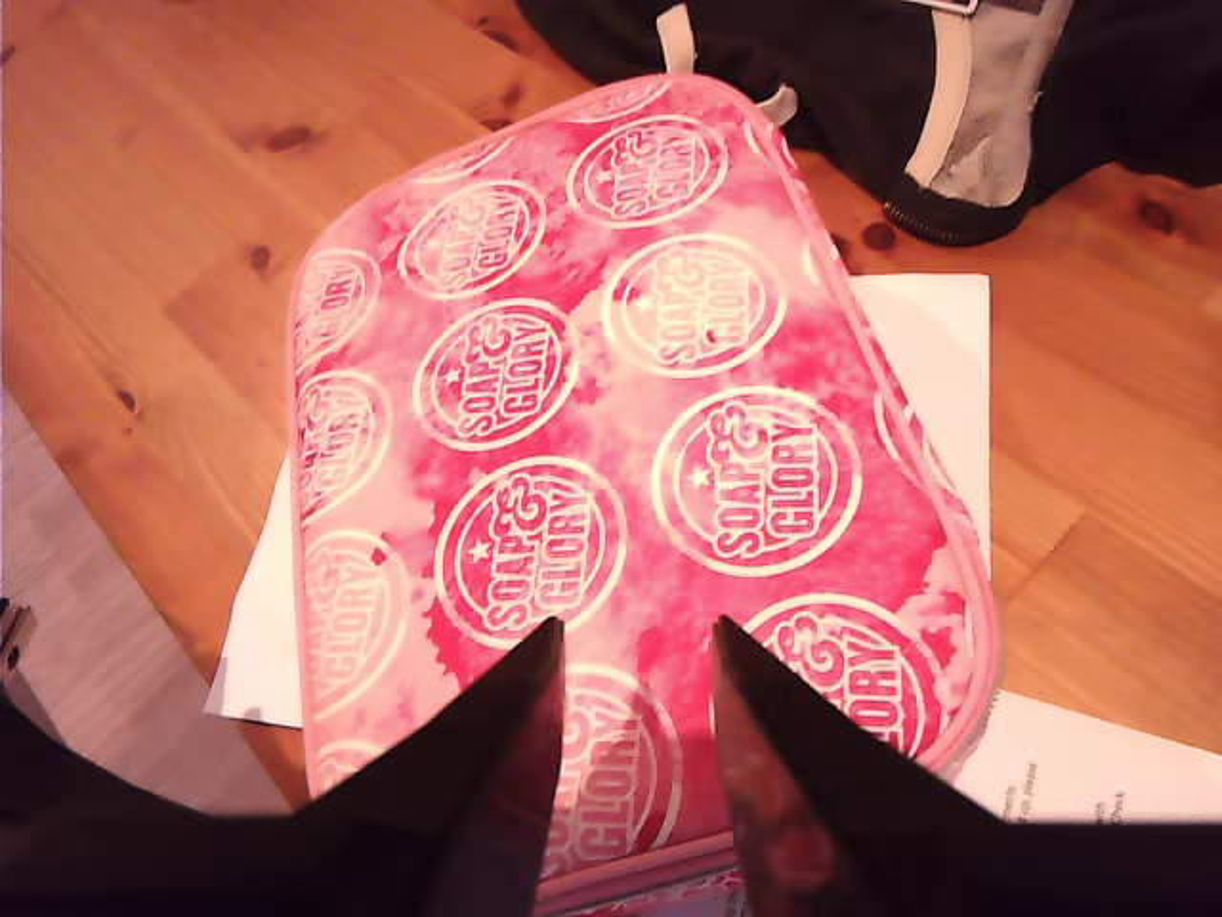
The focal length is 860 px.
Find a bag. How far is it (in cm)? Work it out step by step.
Position in the image: (631, 423)
Endpoints: (299, 617), (898, 383)
Size in pixels = √((898 − 299)² + (617 − 383)²) = 643 px
True size ≈ 18.0 cm
Distance from the camera = focal length × true size / size in pixels = 860 × 18.0 / 643 = 24.1 cm
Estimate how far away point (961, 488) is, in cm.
31.9
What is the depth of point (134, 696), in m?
0.363
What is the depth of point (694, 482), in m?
0.236
